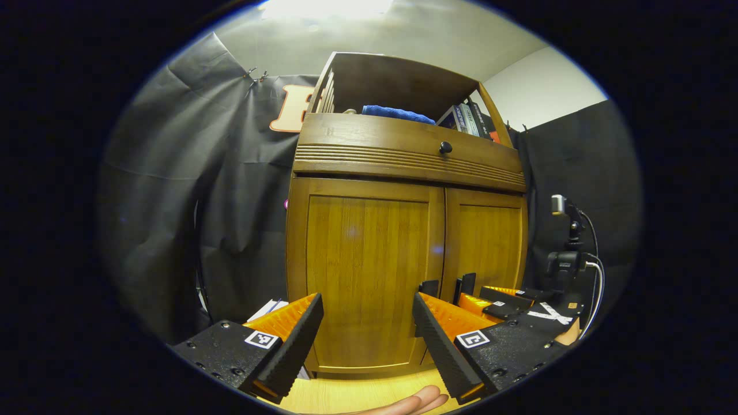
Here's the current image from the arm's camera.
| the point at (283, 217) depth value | 25.3 in. |
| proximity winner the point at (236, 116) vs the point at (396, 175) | The point at (396, 175). |
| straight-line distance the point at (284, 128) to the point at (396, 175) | 24.1 in. |
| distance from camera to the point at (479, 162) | 13.4 in. |
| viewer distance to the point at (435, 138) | 13.2 in. |
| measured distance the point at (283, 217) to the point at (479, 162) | 25.8 in. |
